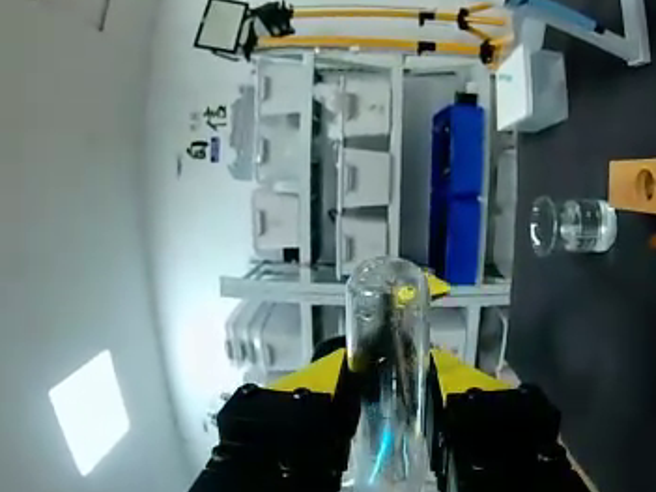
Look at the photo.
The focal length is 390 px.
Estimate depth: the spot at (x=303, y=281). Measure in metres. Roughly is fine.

1.9 metres

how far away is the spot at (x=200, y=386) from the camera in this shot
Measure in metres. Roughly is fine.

2.8 metres

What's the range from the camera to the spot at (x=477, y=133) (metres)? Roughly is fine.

1.6 metres

